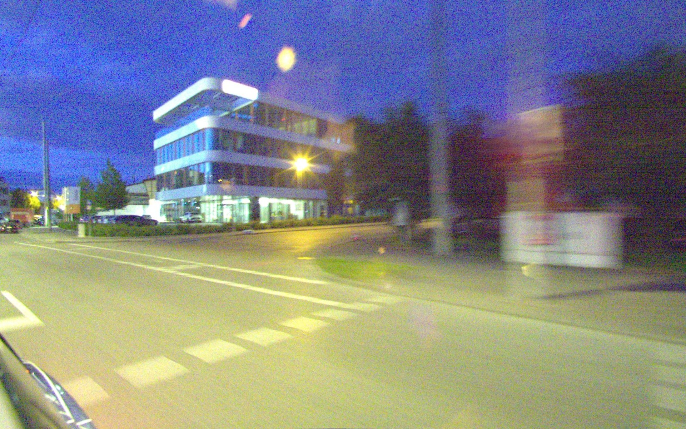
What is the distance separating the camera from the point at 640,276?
339 inches

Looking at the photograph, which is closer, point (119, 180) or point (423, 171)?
point (423, 171)

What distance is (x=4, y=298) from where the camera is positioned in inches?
339

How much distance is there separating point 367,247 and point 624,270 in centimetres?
1198

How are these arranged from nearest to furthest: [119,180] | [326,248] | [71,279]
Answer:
[71,279], [326,248], [119,180]

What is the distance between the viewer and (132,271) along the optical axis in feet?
44.2

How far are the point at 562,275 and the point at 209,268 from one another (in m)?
11.8

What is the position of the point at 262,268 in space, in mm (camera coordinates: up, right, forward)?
(-2049, -2896, 13651)

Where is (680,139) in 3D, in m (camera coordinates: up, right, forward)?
(1.78, 8.58, 8.93)

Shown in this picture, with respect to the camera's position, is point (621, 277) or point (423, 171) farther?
point (423, 171)

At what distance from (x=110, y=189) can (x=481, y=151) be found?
4958 cm

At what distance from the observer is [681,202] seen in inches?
395

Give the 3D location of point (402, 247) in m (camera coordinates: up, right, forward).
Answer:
(-1.52, 2.95, 16.14)

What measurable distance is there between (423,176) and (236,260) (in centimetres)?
932

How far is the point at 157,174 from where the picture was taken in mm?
48319

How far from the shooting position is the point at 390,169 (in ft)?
52.7

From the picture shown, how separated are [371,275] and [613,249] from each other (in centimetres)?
608

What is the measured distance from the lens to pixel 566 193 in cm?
1232

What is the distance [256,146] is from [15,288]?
33.2 metres

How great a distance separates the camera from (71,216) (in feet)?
181

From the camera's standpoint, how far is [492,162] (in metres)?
15.2

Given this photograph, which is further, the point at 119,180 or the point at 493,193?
the point at 119,180

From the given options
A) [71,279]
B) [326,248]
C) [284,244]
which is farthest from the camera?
[284,244]
